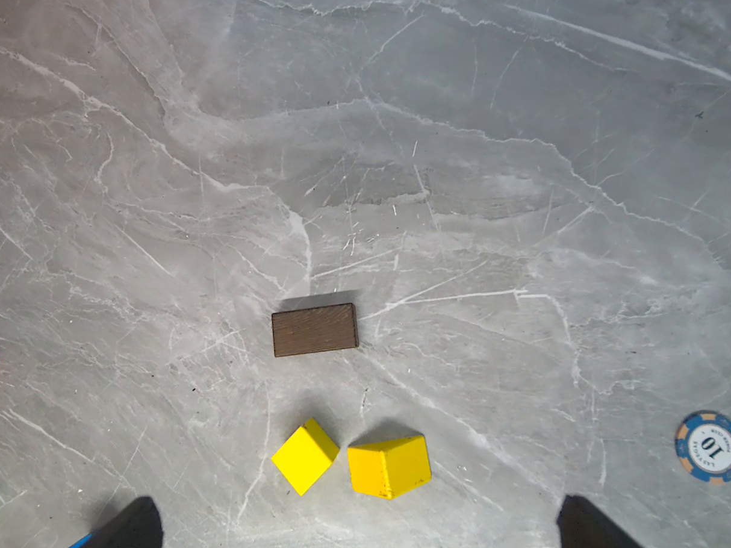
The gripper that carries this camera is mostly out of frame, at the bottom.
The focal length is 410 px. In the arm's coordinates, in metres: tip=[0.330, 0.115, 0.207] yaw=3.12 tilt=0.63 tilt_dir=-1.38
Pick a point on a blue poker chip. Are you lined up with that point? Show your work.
Blue poker chip: at (710, 445)
Where the gripper would land if lowered vertically: (397, 405)
Error right in the picture ≈ 0.198 m
Error up in the picture ≈ -0.020 m
Picture right, in the arm's axes = (cos(yaw), sin(yaw)) = (cos(3.12), sin(3.12)) = (-1.000, 0.022)
Picture up, in the arm's axes = (-sin(yaw), cos(yaw)) = (-0.022, -1.000)
Move = error right * picture right + error up * picture up = 0.198 * (-1.000, 0.022) + (-0.020) * (-0.022, -1.000) = (-0.198, 0.024) m
New position = tip + move = (0.330, 0.115) + (-0.198, 0.024) = (0.132, 0.139) m
Distance to move = sqrt((-0.198)^2 + 0.024^2) = 0.199 m
Lined up (within 0.02 m)? 0.199 >= 0.02, so no
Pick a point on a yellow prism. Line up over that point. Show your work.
Yellow prism: at (388, 467)
Where the gripper would land if lowered vertically: (397, 405)
Error right in the picture ≈ -0.004 m
Error up in the picture ≈ -0.032 m
Picture right, in the arm's axes = (cos(yaw), sin(yaw)) = (cos(3.12), sin(3.12)) = (-1.000, 0.022)
Picture up, in the arm's axes = (-sin(yaw), cos(yaw)) = (-0.022, -1.000)
Move = error right * picture right + error up * picture up = -0.004 * (-1.000, 0.022) + (-0.032) * (-0.022, -1.000) = (0.005, 0.032) m
New position = tip + move = (0.330, 0.115) + (0.005, 0.032) = (0.335, 0.147) m
Distance to move = sqrt(0.005^2 + 0.032^2) = 0.032 m
Lined up before moving (within 0.02 m)? 0.032 >= 0.02, so no
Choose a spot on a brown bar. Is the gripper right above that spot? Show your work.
Brown bar: at (315, 329)
Where the gripper would land if lowered vertically: (397, 405)
Error right in the picture ≈ -0.056 m
Error up in the picture ≈ 0.050 m
Picture right, in the arm's axes = (cos(yaw), sin(yaw)) = (cos(3.12), sin(3.12)) = (-1.000, 0.022)
Picture up, in the arm's axes = (-sin(yaw), cos(yaw)) = (-0.022, -1.000)
Move = error right * picture right + error up * picture up = -0.056 * (-1.000, 0.022) + 0.050 * (-0.022, -1.000) = (0.055, -0.051) m
New position = tip + move = (0.330, 0.115) + (0.055, -0.051) = (0.385, 0.064) m
Distance to move = sqrt(0.055^2 + (-0.051)^2) = 0.075 m
Lined up (within 0.02 m)? 0.075 >= 0.02, so no
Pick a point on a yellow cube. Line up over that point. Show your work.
Yellow cube: at (304, 456)
Where the gripper would land if lowered vertically: (397, 405)
Error right in the picture ≈ -0.058 m
Error up in the picture ≈ -0.027 m
Picture right, in the arm's axes = (cos(yaw), sin(yaw)) = (cos(3.12), sin(3.12)) = (-1.000, 0.022)
Picture up, in the arm's axes = (-sin(yaw), cos(yaw)) = (-0.022, -1.000)
Move = error right * picture right + error up * picture up = -0.058 * (-1.000, 0.022) + (-0.027) * (-0.022, -1.000) = (0.059, 0.026) m
New position = tip + move = (0.330, 0.115) + (0.059, 0.026) = (0.389, 0.141) m
Distance to move = sqrt(0.059^2 + 0.026^2) = 0.064 m
Lined up before moving (within 0.02 m)? 0.064 >= 0.02, so no
